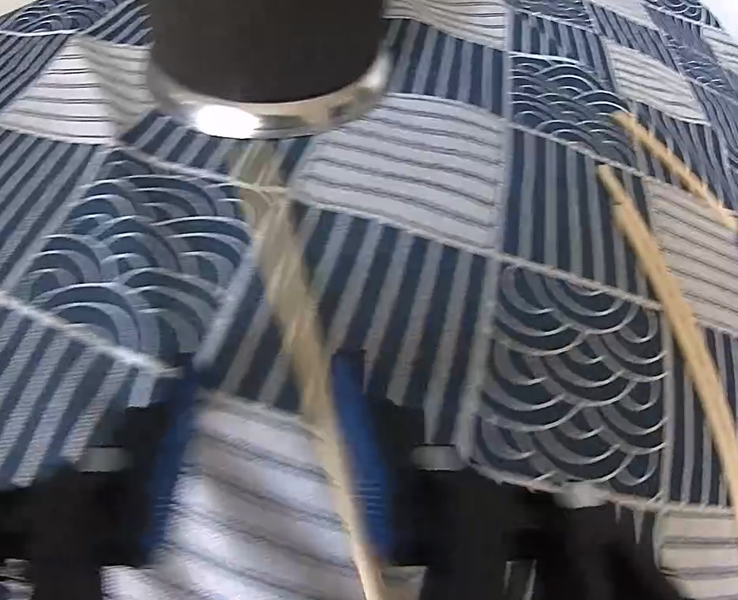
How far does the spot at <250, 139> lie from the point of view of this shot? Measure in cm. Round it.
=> About 17 cm.
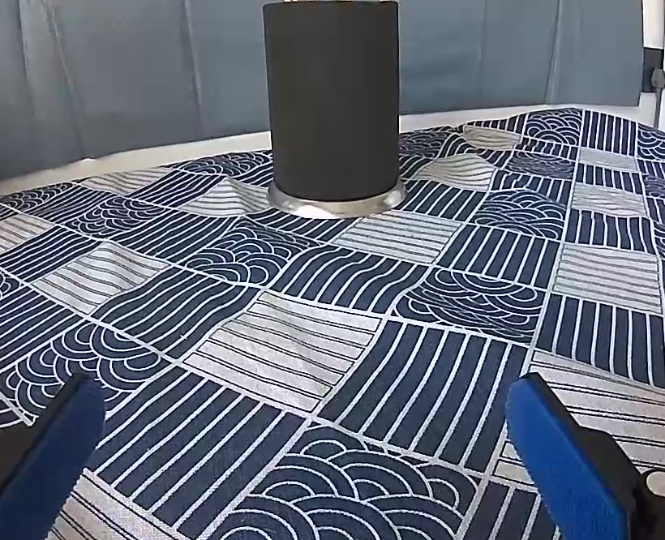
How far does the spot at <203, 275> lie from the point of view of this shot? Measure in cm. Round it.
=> About 31 cm.
